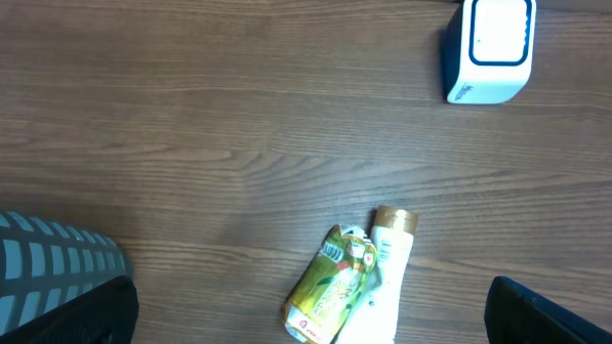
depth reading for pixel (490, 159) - 0.444 meters
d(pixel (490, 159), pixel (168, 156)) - 0.428 meters
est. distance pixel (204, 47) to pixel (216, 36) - 0.025 meters
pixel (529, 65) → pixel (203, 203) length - 0.439 meters
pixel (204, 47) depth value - 0.477 meters
